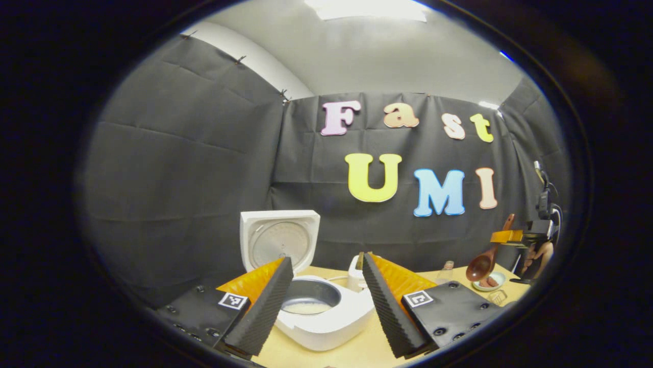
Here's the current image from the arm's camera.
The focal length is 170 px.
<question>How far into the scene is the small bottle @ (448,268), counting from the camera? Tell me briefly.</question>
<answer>Close to 0.376 m.</answer>
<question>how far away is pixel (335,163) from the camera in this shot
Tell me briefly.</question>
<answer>Maybe 1.120 m.</answer>
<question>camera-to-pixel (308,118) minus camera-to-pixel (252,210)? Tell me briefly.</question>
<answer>Around 0.261 m deeper.</answer>
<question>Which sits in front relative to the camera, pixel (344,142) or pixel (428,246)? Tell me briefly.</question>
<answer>Pixel (428,246).</answer>
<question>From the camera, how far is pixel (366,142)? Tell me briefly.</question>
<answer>Somewhere near 1.085 m.</answer>
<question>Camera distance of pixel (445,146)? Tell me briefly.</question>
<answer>Close to 0.895 m.</answer>
